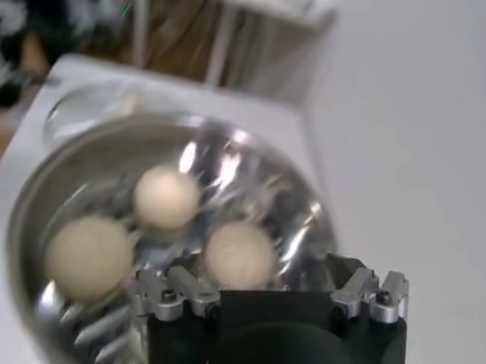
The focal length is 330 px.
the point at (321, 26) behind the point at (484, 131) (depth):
48.6 cm
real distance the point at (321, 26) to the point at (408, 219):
61.2 cm
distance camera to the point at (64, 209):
33.6 cm
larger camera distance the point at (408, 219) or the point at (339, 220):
the point at (339, 220)
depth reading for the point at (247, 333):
13.1 cm
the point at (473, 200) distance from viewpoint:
38.5 cm
